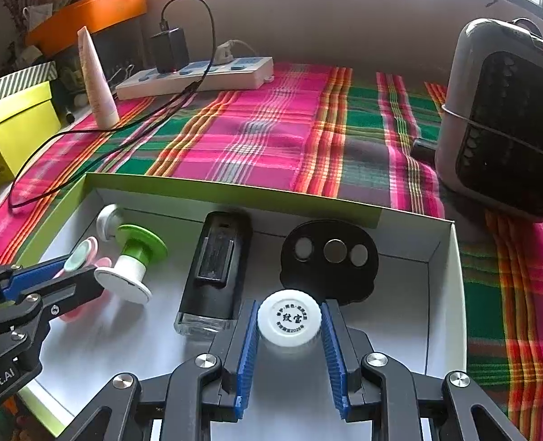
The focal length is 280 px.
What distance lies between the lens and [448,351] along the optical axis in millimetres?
85

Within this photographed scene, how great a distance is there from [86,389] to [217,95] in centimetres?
33.0

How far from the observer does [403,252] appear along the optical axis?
135 mm

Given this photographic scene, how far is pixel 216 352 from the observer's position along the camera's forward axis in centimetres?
8.4

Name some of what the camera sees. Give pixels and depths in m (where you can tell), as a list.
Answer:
- white cap [289,318]: 0.107 m
- black disc [330,258]: 0.120 m
- heater [519,116]
- black block [217,265]: 0.125 m

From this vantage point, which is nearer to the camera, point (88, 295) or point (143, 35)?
point (88, 295)

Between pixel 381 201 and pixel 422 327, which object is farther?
pixel 381 201

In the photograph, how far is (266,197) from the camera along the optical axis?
141mm

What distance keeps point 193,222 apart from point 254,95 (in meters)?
0.205

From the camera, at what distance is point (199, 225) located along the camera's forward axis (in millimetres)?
170

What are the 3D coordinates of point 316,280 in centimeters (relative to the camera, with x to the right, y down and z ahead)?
(2.0, 2.7, 12.2)

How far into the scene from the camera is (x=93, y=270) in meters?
0.121

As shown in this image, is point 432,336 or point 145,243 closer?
point 432,336

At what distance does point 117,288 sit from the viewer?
12.2 centimetres

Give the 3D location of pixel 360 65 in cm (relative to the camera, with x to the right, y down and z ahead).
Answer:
(15.2, -27.7, 41.9)

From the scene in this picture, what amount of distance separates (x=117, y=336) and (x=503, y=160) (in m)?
0.253

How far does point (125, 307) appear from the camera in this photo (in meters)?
0.136

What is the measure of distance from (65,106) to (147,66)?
7.89 inches
